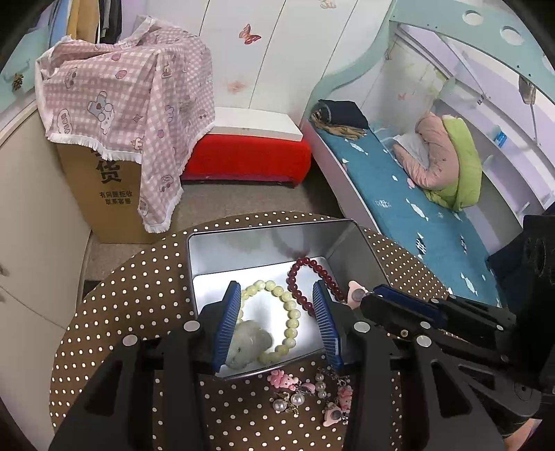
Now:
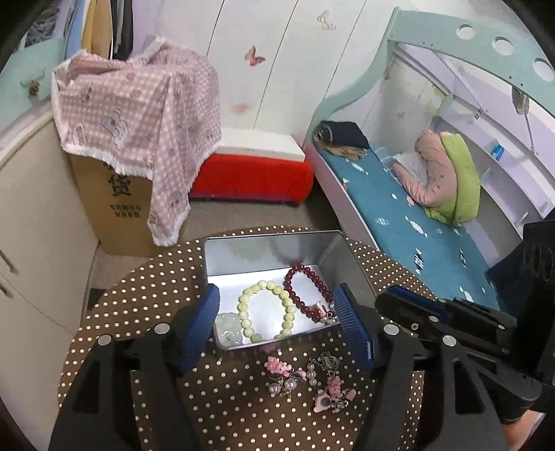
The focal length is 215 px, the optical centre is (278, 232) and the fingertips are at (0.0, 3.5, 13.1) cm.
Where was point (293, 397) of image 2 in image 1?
[301, 412]
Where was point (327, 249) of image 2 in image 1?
[338, 240]
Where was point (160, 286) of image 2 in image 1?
[147, 284]
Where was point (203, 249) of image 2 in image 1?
[189, 249]
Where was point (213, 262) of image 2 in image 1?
[203, 259]
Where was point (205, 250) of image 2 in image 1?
[190, 247]
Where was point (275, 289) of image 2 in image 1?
[276, 290]
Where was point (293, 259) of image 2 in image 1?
[298, 251]
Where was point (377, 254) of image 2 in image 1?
[388, 243]
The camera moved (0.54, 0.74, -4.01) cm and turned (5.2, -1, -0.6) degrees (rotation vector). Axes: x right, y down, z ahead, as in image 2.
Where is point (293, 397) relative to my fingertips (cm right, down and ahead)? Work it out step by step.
Match in image 1: (301, 412)
Lens distortion: too large to triangulate
Depth by eye ≈ 15.9 cm
Right of the camera ≈ 1.4 cm
Down from the camera ≈ 15.6 cm
Offset = (right, down, depth) − fingertips = (1.4, 15.6, 15.9) − (0.0, 3.5, 13.1) = (1.4, 12.1, 2.8) cm
Between the fingers? no
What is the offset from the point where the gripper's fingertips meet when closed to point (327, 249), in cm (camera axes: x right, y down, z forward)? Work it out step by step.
Match in image 1: (338, 240)
Lens distortion: small
Without the rotation = (338, 240) rotated by (-5.2, 1, 0.6) degrees = (342, 260)
Shift in x = 342 − 327 = 15 px
Pixels from centre = 342 − 278 = 64 px
Depth = (focal length × move right − pixels from centre × move ahead) / shift = (215 × 0.54 − 64 × (-4.01)) / 15 = (116.1 − (-256.64)) / 15 = 372.74 / 15 = 24.8 cm
Right of the camera = (x − centre x) × depth / focal length = (327 − 278) × 24.8 / 215 = 5.7 cm
Down from the camera = (y − centre y) × depth / focal length = (249 − 232) × 24.8 / 215 = 2.0 cm
Offset = (right, down, depth) − fingertips = (5.7, 2.0, 24.8) − (0.0, 3.5, 13.1) = (5.7, -1.5, 11.7) cm
Between the fingers? no
